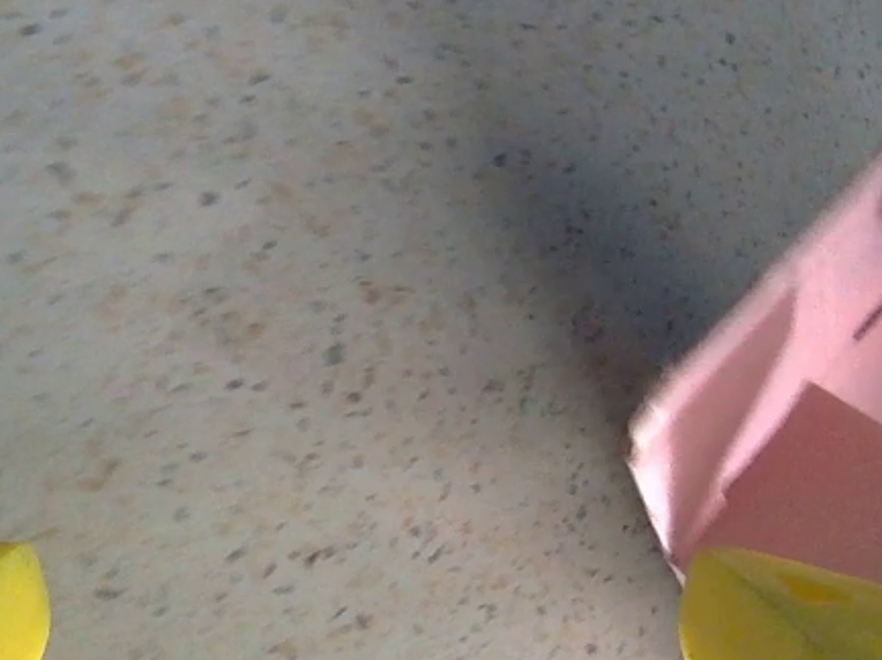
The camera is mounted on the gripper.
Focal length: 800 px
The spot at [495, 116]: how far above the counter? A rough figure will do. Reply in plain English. The spot at [495, 116] is 0 millimetres above the counter.
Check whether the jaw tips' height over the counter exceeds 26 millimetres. Yes
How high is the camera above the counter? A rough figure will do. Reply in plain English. The camera is 129 millimetres above the counter.
